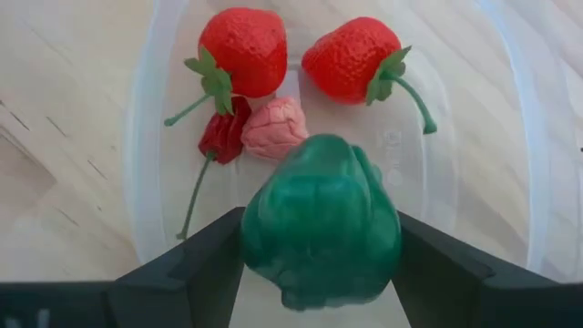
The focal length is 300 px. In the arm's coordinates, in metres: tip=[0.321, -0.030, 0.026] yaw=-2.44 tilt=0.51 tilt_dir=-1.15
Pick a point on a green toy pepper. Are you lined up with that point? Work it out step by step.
Green toy pepper: at (321, 223)
Spot straight below the gripper: (317, 214)
Gap right in the image ≈ -0.008 m
Gap up in the image ≈ -0.001 m
Image right, in the arm's axes = (cos(yaw), sin(yaw)) = (cos(-2.44), sin(-2.44)) = (-0.764, -0.645)
Image up, in the arm's axes = (-sin(yaw), cos(yaw)) = (0.645, -0.764)
Move = gap right · image right + gap up · image up = -0.008 · (-0.764, -0.645) + (-0.001) · (0.645, -0.764) = (0.005, 0.006) m
Target = tip + move = (0.321, -0.030) + (0.005, 0.006) = (0.326, -0.024) m
Distance to move = √(0.005² + 0.006²) = 0.008 m
Lined up (within 0.02 m)? 0.008 < 0.02, so yes
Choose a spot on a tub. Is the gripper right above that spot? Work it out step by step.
Tub: at (145, 137)
Spot straight below the gripper: (317, 214)
Gap right in the image ≈ -0.074 m
Gap up in the image ≈ 0.035 m
Image right, in the arm's axes = (cos(yaw), sin(yaw)) = (cos(-2.44), sin(-2.44)) = (-0.764, -0.645)
Image up, in the arm's axes = (-sin(yaw), cos(yaw)) = (0.645, -0.764)
Move = gap right · image right + gap up · image up = -0.074 · (-0.764, -0.645) + 0.035 · (0.645, -0.764) = (0.079, 0.021) m
Target = tip + move = (0.321, -0.030) + (0.079, 0.021) = (0.400, -0.009) m
Distance to move = √(0.079² + 0.021²) = 0.082 m
Lined up (within 0.02 m)? 0.082 ≥ 0.02, so no
